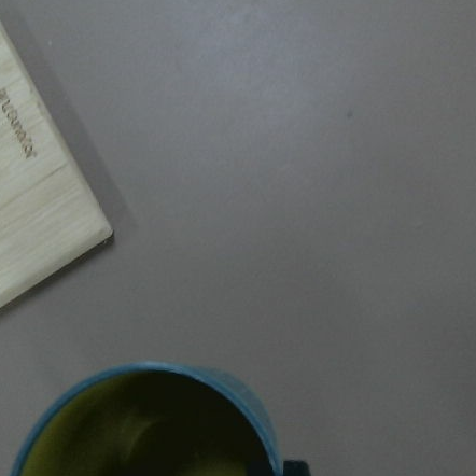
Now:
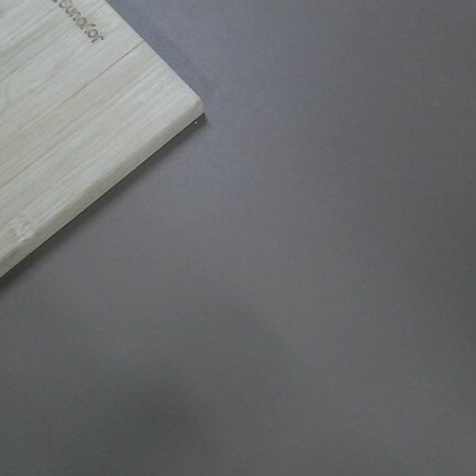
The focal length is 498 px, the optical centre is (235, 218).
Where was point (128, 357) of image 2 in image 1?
[14, 439]
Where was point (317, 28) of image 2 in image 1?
[227, 164]
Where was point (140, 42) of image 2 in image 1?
[65, 163]
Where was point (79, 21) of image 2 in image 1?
[19, 134]
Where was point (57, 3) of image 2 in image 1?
[5, 114]
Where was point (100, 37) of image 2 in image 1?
[34, 152]
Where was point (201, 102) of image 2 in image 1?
[112, 223]
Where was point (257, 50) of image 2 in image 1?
[170, 178]
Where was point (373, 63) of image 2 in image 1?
[269, 208]
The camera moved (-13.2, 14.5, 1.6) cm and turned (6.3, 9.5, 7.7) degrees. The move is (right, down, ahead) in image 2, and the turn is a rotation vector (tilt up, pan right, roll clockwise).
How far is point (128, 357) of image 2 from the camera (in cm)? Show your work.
Match in image 1: (14, 439)
Lens distortion: small
With the camera's turn undone = (14, 439) rotated by (-6.3, -9.5, -7.7) degrees = (-70, 572)
Disparity in y = 572 - 357 = 215 px
Pixels from centre = 572 - 218 = 354 px
Depth = (focal length × move down - pixels from centre × move ahead) / disparity = (498 × 14.5 - 354 × 1.6) / 215 = (7221 - 566.4) / 215 = 6654.6 / 215 = 31.0 cm
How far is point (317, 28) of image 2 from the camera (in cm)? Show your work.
Match in image 1: (227, 164)
Lens distortion: small
With the camera's turn undone = (227, 164) rotated by (-6.3, -9.5, -7.7) degrees = (140, 226)
Disparity in y = 226 - 28 = 198 px
Pixels from centre = 226 - 218 = 8 px
Depth = (focal length × move down - pixels from centre × move ahead) / disparity = (498 × 14.5 - 8 × 1.6) / 198 = (7221 - 12.8) / 198 = 7208.2 / 198 = 36.4 cm
